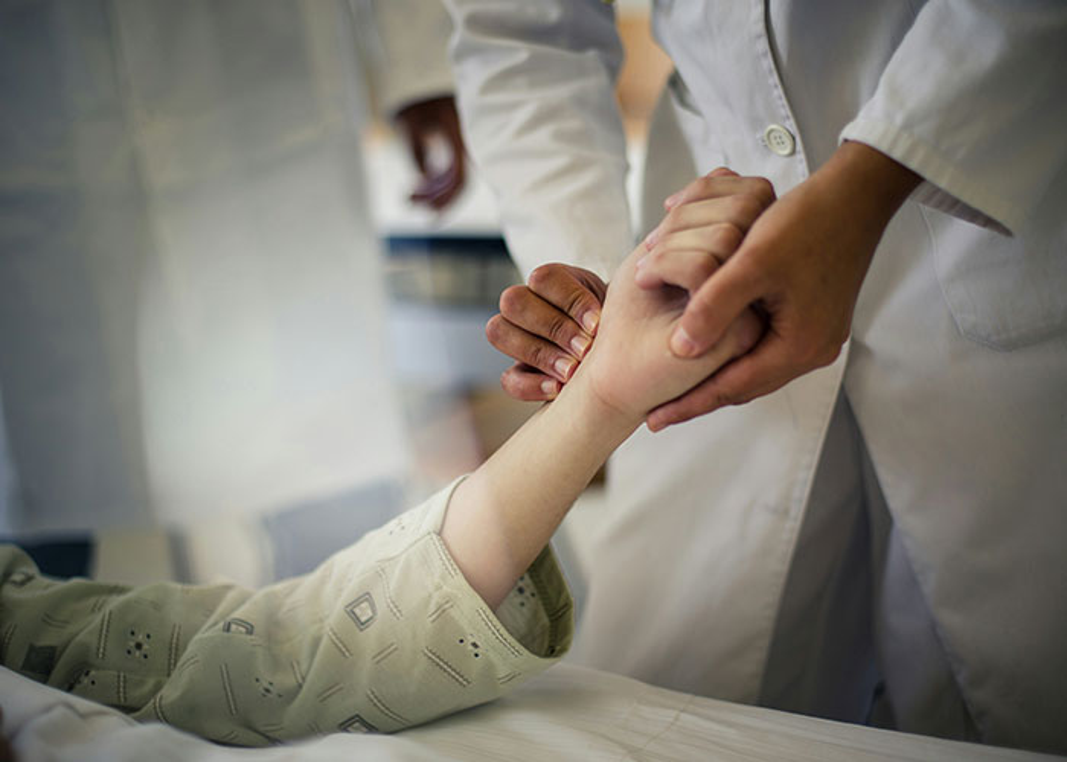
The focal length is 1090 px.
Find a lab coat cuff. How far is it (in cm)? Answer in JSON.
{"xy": [938, 177], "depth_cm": 71.2}
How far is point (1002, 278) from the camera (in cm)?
81.7
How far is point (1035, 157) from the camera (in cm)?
73.6
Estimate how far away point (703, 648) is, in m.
1.018
